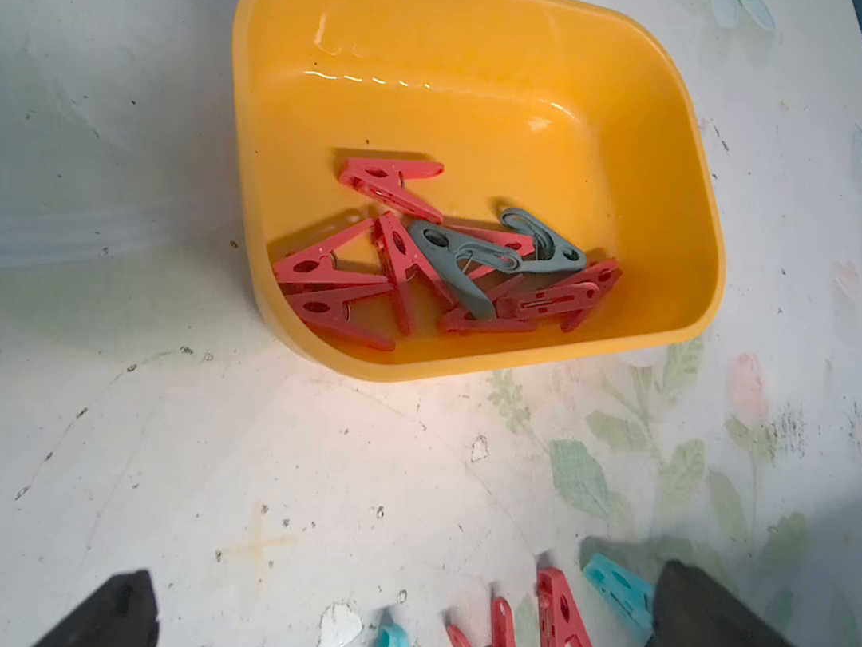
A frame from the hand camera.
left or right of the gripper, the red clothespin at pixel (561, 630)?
right
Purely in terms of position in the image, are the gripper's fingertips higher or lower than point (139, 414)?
lower
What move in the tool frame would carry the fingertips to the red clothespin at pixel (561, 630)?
right 7.7 centimeters, down 17.5 centimeters and forward 9.7 centimeters
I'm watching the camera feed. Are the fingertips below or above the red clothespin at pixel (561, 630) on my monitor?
above
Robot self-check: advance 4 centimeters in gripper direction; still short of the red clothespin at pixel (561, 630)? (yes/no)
yes
